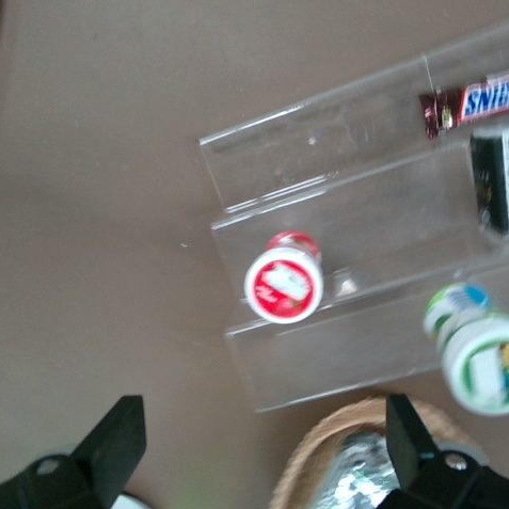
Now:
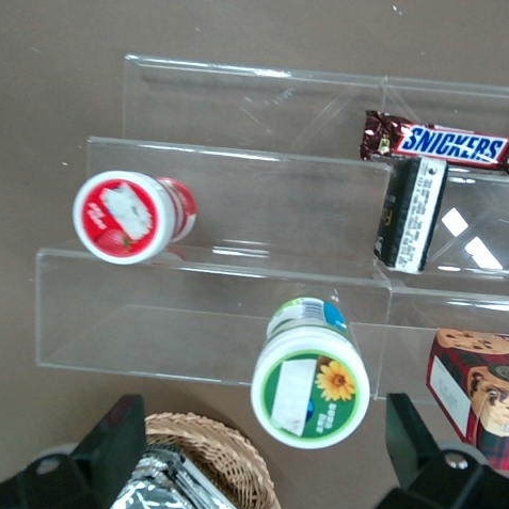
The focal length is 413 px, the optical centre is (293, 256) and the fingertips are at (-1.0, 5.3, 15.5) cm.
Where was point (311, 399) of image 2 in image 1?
[500, 377]
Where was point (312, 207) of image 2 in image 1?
[410, 204]
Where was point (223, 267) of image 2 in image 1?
[369, 290]
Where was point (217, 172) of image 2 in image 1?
[320, 209]
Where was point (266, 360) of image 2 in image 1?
[456, 361]
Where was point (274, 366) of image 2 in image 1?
[464, 364]
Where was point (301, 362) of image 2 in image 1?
[484, 353]
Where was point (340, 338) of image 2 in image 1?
[504, 321]
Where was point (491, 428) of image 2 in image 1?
out of view
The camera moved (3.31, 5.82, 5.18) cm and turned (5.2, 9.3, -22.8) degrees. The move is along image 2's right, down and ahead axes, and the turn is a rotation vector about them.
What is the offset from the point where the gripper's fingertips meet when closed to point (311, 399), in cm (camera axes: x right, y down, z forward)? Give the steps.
Match in image 1: (500, 377)
Lens distortion: small
With the camera's turn undone = (500, 377) rotated by (-5.2, -9.3, 22.8) degrees = (362, 468)
Disparity in y = 468 - 399 = 69 px
Pixels from centre = 468 - 256 = 212 px
Depth = (focal length × move down - pixels from centre × move ahead) / disparity = (413 × 5.82 - 212 × 5.18) / 69 = (2403.66 - 1098.16) / 69 = 1305.5 / 69 = 18.9 cm
Right of the camera = (x - centre x) × depth / focal length = (311 - 293) × 18.9 / 413 = 0.8 cm
Down from the camera = (y - centre y) × depth / focal length = (399 - 256) × 18.9 / 413 = 6.5 cm
From the fingertips = (right, down, depth) - fingertips = (0.8, 6.5, 18.9) - (-1.0, 5.3, 15.5) = (1.8, 1.2, 3.4) cm
Would the fingertips close on that exact spot? no
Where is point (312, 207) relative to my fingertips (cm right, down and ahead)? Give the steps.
Match in image 1: (410, 204)
Lens distortion: small
With the camera's turn undone = (410, 204) rotated by (-5.2, -9.3, 22.8) degrees = (345, 277)
Disparity in y = 277 - 207 = 70 px
Pixels from centre = 277 - 256 = 21 px
Depth = (focal length × move down - pixels from centre × move ahead) / disparity = (413 × 5.82 - 21 × 5.18) / 70 = (2403.66 - 108.78) / 70 = 2294.88 / 70 = 32.8 cm
Right of the camera = (x - centre x) × depth / focal length = (312 - 293) × 32.8 / 413 = 1.5 cm
Down from the camera = (y - centre y) × depth / focal length = (207 - 256) × 32.8 / 413 = -3.9 cm
From the fingertips = (right, down, depth) - fingertips = (1.5, -3.9, 32.8) - (-1.0, 5.3, 15.5) = (2.5, -9.2, 17.3) cm
Would the fingertips close on that exact spot? no
